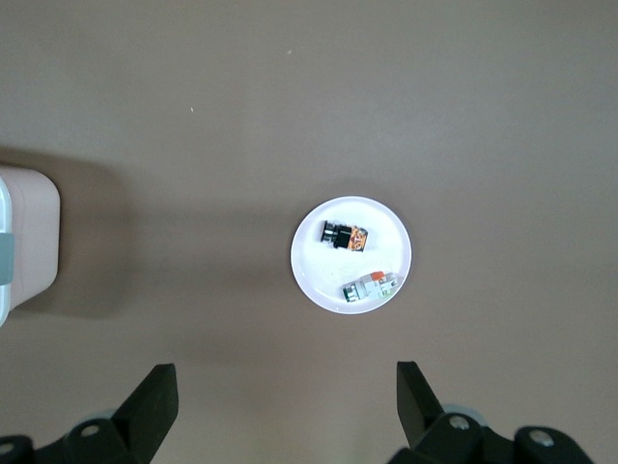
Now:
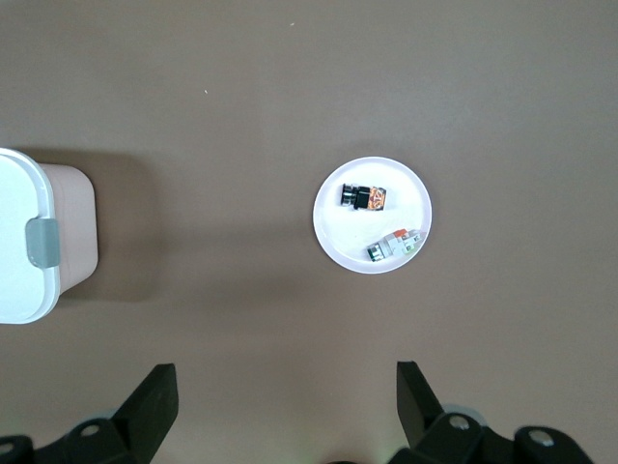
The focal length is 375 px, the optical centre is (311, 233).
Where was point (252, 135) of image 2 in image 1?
[236, 160]
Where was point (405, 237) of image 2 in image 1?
[382, 281]
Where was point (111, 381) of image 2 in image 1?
[58, 400]
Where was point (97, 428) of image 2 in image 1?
on the gripper
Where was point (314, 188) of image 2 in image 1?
[294, 222]
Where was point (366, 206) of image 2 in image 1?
[346, 246]
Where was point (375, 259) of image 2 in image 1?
[349, 300]
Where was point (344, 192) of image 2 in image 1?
[325, 230]
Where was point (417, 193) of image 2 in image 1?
[398, 237]
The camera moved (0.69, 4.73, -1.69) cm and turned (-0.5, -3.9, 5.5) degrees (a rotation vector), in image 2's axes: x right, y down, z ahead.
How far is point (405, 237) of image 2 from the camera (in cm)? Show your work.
Same point in image 1: (382, 281)
Lens distortion: small
Without the rotation = (382, 281) rotated by (0.5, 3.9, -5.5) degrees = (413, 270)
Parallax in y = 270 - 237 = 33 px
Pixels from centre = 270 - 233 = 37 px
Depth = (focal length × move down - pixels from centre × move ahead) / parallax = (375 × 4.73 - 37 × (-1.69)) / 33 = (1773.75 - (-62.53)) / 33 = 1836.28 / 33 = 55.6 cm
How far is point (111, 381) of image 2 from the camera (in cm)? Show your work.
Same point in image 1: (58, 400)
Lens distortion: small
Without the rotation = (58, 400) rotated by (0.5, 3.9, -5.5) degrees = (110, 411)
Parallax in y = 411 - 381 = 30 px
Pixels from centre = 411 - 233 = 178 px
Depth = (focal length × move down - pixels from centre × move ahead) / parallax = (375 × 4.73 - 178 × (-1.69)) / 30 = (1773.75 - (-300.82)) / 30 = 2074.57 / 30 = 69.2 cm
